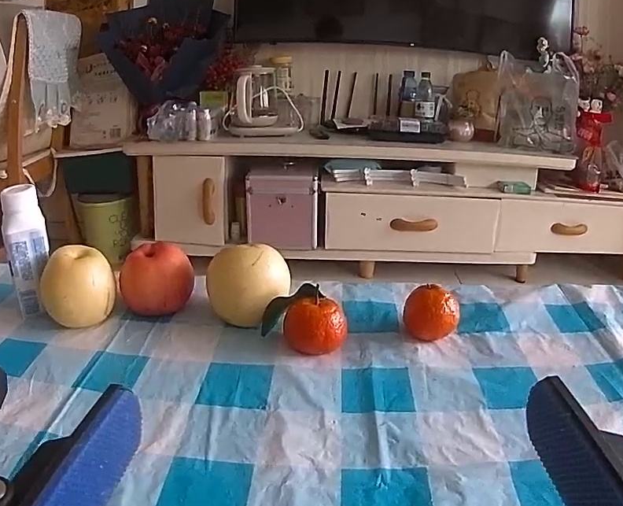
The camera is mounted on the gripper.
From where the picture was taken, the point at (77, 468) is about 0.08 metres away.
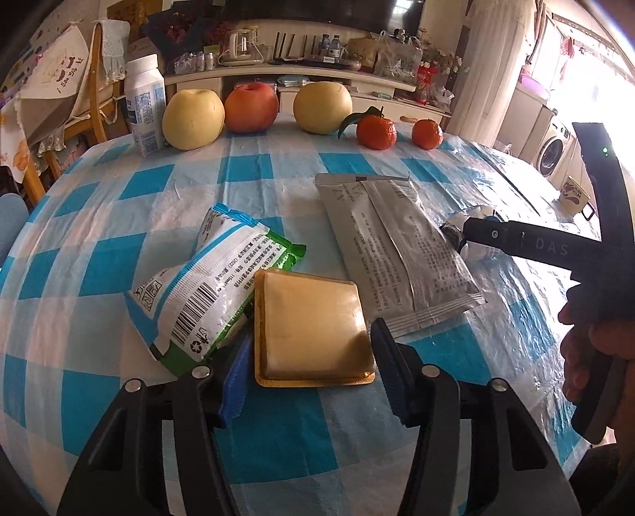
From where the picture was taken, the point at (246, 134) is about 0.28 metres away.
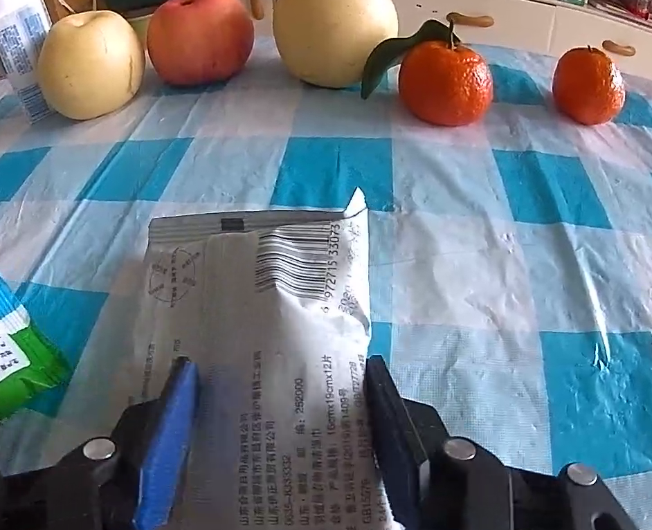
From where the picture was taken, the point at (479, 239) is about 0.17 metres away.
